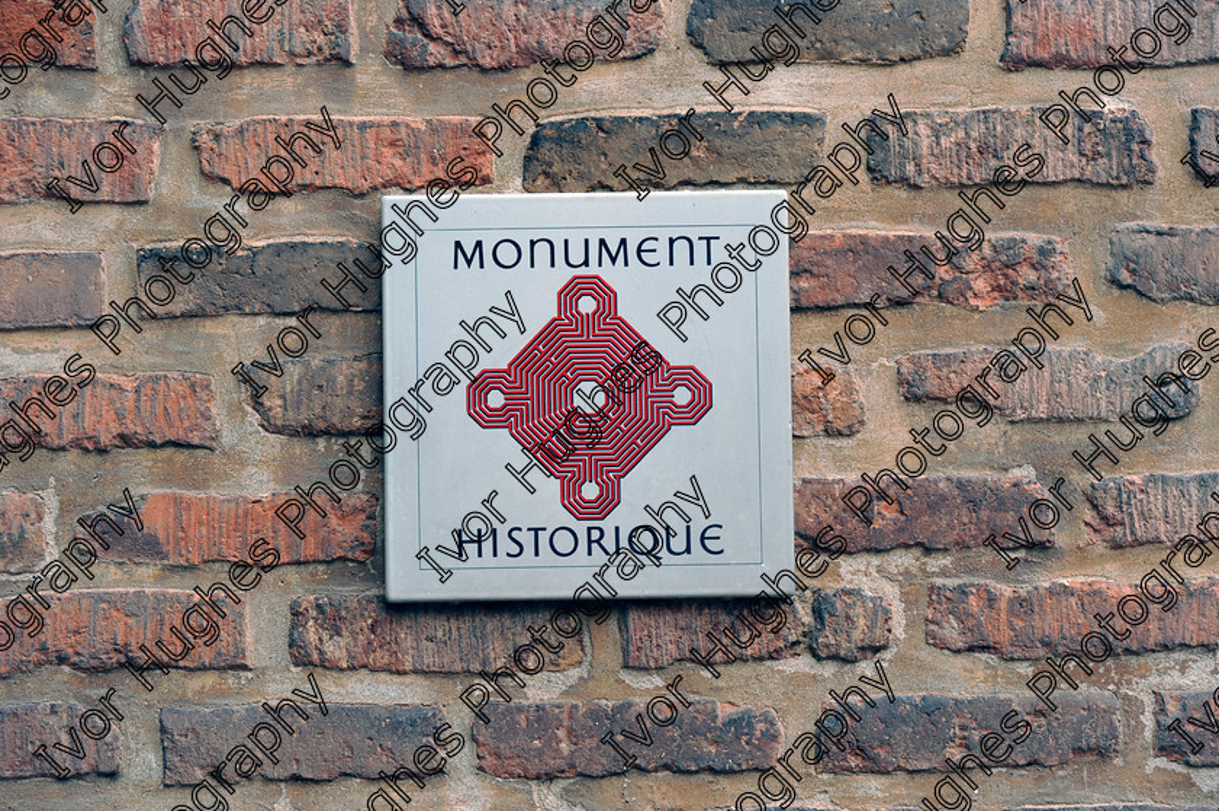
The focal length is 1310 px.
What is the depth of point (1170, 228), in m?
0.964
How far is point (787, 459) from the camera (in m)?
0.952
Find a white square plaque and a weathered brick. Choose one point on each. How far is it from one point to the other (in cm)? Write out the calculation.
White square plaque: pixel (585, 392), depth ≈ 95.2 cm
Weathered brick: pixel (592, 759), depth ≈ 95.8 cm
Offset in the image plane ≈ 26.8 cm
Depth offset = 95.8 - 95.2 = 0.6 cm
Straight-line distance = √(offset in the image plane² + depth offset²) = √(26.8² + 0.6²) = 26.8 cm
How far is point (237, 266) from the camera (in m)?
0.959
